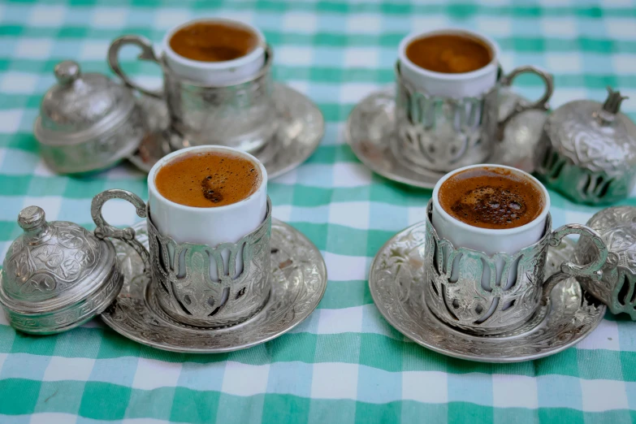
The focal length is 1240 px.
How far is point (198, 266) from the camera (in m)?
0.596
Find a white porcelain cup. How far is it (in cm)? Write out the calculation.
Location: (488, 234)
Edge pixels: (431, 221), (548, 231)
Span in the image = sqrt((548 - 431)^2 + (231 - 221)^2) = 117 px
Physical span ≈ 5.5 cm
Distance = focal length * physical span / span in the image = 1240 * 5.5 / 117 = 58.3 cm
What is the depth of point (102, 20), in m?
0.910
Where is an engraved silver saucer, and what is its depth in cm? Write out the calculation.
Location: (455, 343)
Edge pixels: (369, 286), (591, 330)
Span in the image = sqrt((591 - 369)^2 + (330 - 286)^2) = 226 px
Physical span ≈ 11.4 cm
Distance = focal length * physical span / span in the image = 1240 * 11.4 / 226 = 62.5 cm
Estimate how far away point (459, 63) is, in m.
0.729
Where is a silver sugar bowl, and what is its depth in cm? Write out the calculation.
Location: (87, 122)
Edge pixels: (40, 112), (144, 133)
Span in the image = sqrt((144 - 40)^2 + (133 - 112)^2) = 106 px
Physical span ≈ 6.3 cm
Distance = focal length * physical span / span in the image = 1240 * 6.3 / 106 = 73.7 cm
